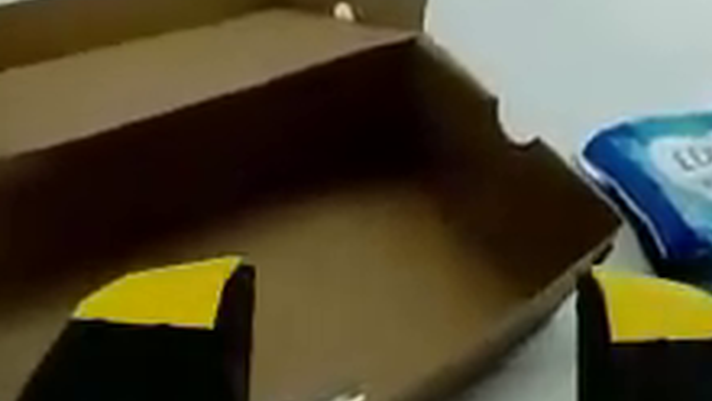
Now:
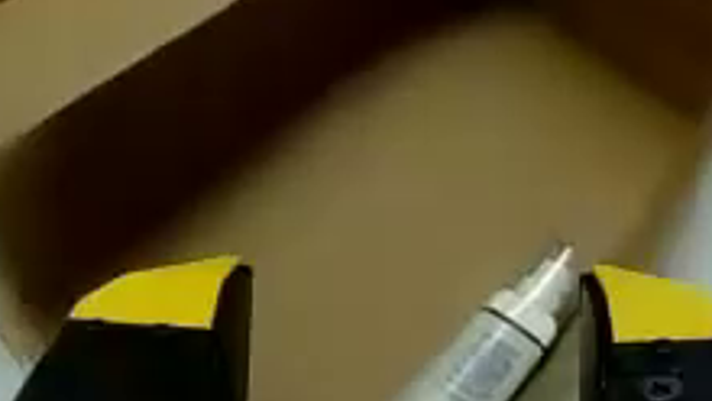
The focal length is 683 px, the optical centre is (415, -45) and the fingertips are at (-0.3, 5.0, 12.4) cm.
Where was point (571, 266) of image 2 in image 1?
out of view
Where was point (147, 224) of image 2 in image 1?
[43, 283]
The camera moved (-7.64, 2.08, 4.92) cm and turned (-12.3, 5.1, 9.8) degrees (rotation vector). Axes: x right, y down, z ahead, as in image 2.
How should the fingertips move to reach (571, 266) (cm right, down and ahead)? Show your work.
Match in image 1: out of view, so can't triangulate
Estimated depth ~ 23.7 cm
Right of the camera ~ 6.0 cm
Down from the camera ~ 11.9 cm
From the fingertips = (right, down, depth) - fingertips = (6.0, 11.9, 23.7) - (-0.3, 5.0, 12.4) = (6.3, 6.9, 11.3) cm
Between the fingers? no
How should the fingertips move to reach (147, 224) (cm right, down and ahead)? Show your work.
Match in image 1: (43, 283)
Lens distortion: too large to triangulate
Estimated depth ~ 23.3 cm
Right of the camera ~ -10.3 cm
Down from the camera ~ 10.3 cm
From the fingertips = (right, down, depth) - fingertips = (-10.3, 10.3, 23.3) - (-0.3, 5.0, 12.4) = (-10.0, 5.3, 10.9) cm
Between the fingers? no
